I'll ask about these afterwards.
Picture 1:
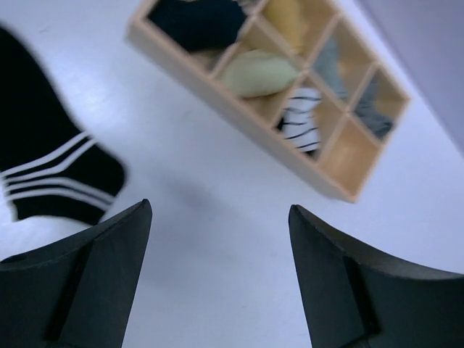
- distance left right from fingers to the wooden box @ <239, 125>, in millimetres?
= 13 to the right
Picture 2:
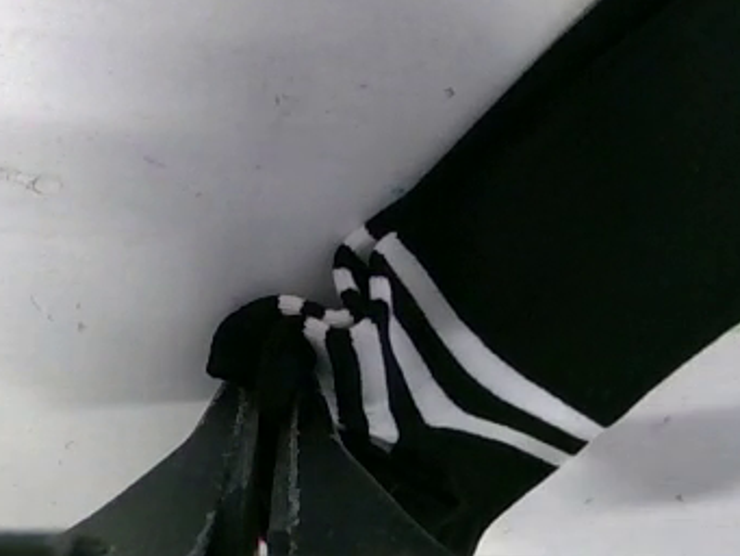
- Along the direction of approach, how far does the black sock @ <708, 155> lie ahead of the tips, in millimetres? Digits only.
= 26
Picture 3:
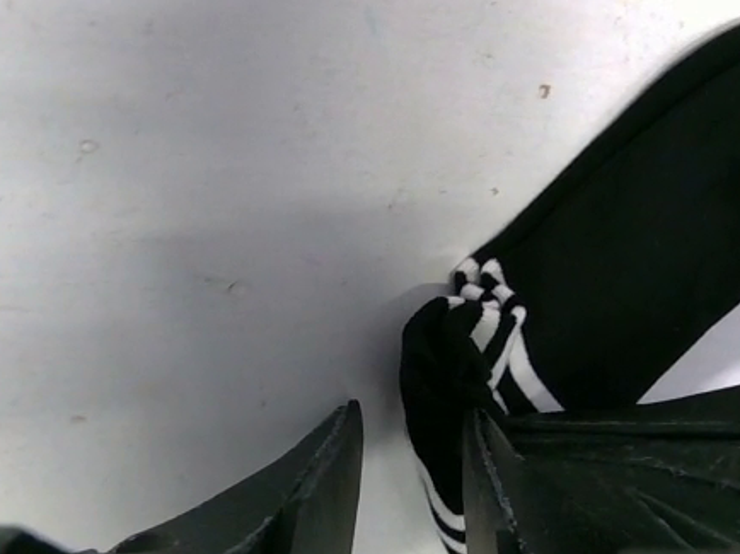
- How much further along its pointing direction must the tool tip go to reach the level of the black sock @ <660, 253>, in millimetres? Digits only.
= 51
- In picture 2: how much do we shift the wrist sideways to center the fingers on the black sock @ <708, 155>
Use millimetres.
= 71 to the right
